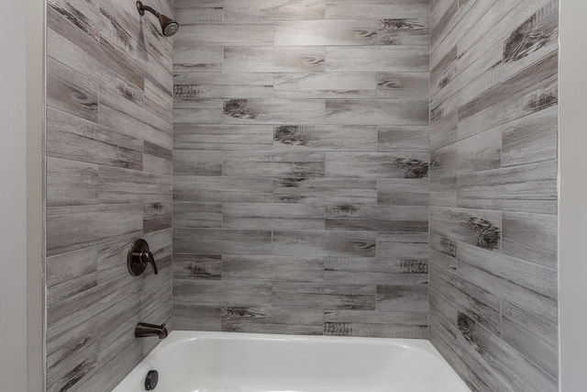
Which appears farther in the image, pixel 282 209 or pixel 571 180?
pixel 282 209

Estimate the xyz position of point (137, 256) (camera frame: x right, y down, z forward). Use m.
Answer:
(-0.64, 0.25, 1.37)

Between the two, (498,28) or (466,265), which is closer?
(498,28)

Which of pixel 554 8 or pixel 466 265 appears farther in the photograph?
pixel 466 265

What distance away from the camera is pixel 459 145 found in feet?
4.48

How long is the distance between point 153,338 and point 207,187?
777mm

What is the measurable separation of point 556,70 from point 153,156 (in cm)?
150

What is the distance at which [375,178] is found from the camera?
68.4 inches

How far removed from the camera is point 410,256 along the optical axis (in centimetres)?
174

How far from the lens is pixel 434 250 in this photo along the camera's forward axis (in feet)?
5.42

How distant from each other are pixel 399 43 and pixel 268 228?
1.17 metres

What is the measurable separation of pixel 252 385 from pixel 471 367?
1.04 metres

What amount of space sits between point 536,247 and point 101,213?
1332 mm

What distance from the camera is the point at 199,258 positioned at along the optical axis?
5.89 ft

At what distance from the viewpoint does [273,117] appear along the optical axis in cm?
175

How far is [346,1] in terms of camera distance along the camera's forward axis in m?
1.73

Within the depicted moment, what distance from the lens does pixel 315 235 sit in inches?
69.1

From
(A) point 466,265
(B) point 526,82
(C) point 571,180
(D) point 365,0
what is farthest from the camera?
(D) point 365,0

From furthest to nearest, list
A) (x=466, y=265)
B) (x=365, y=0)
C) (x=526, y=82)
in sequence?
(x=365, y=0)
(x=466, y=265)
(x=526, y=82)

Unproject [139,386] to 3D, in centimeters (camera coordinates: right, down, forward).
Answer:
(-62, 77, 135)

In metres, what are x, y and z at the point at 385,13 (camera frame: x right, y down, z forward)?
(0.47, -0.94, 1.72)

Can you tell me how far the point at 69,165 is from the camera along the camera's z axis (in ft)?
3.23

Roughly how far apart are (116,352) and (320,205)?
42.9 inches
